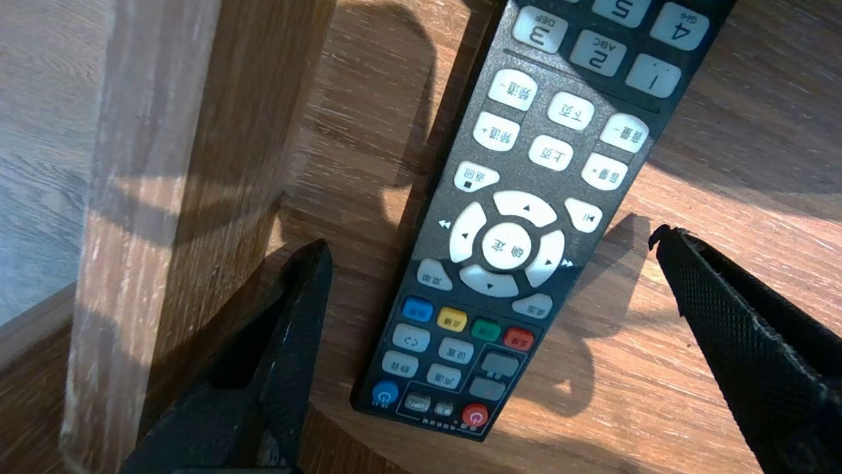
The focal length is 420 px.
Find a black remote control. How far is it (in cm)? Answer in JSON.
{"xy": [592, 63], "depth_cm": 9.8}
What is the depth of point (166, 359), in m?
0.07
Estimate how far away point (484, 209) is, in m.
0.11
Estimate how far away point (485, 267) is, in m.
0.12
